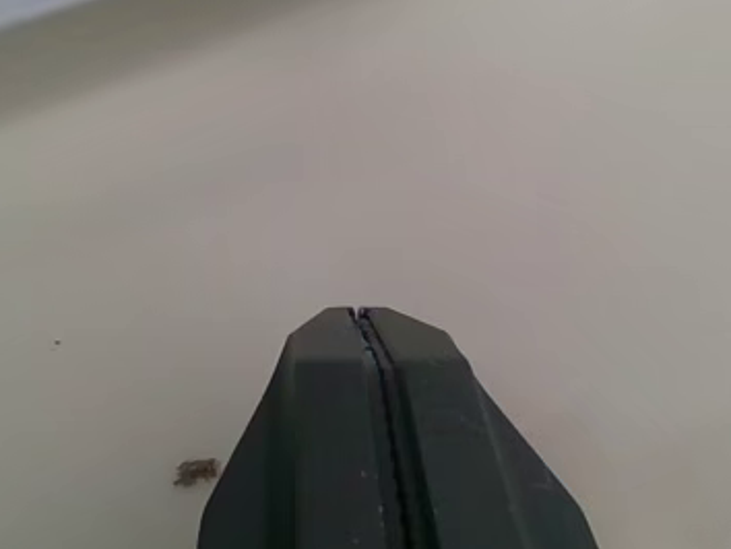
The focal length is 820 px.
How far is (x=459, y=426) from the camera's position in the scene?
0.228ft

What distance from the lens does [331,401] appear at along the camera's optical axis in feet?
0.23

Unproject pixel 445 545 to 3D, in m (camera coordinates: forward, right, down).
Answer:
(0.060, 0.006, 0.020)

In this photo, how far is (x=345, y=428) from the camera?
2.70 inches

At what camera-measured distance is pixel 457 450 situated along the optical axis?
68 mm

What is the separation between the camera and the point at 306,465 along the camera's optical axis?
0.212ft

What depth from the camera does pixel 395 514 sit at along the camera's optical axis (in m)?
0.06

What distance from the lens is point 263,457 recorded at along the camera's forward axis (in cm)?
6.9

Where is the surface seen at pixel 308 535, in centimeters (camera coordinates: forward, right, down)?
(5.9, -0.4, 1.9)

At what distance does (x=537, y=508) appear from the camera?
66mm

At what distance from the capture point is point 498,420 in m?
0.07
